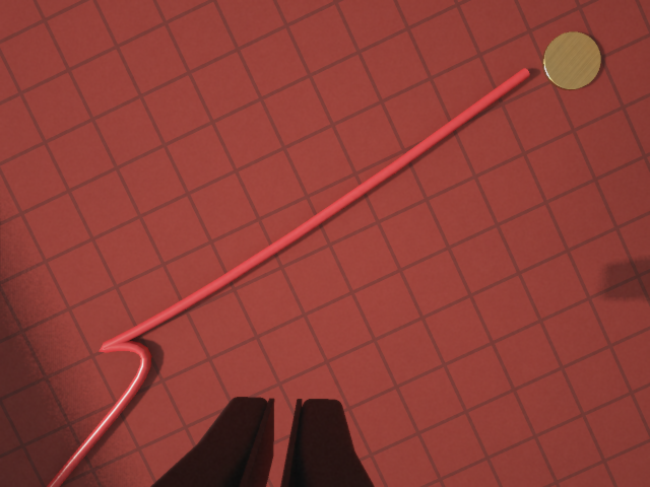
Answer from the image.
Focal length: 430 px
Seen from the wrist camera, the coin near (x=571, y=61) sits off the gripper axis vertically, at 11.8 cm up.
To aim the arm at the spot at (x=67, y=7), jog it 10.3 cm to the left and 14.2 cm up.
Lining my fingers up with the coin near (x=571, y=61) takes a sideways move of 11.4 cm to the right.
